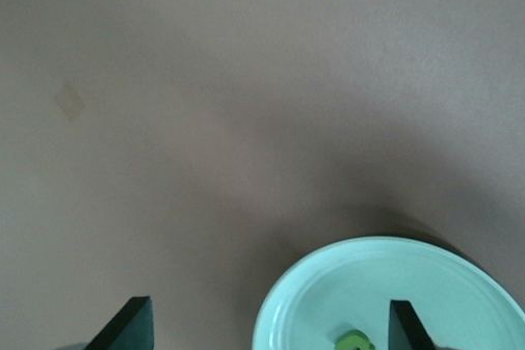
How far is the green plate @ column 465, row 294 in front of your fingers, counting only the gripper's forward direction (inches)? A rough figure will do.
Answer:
Around 4 in
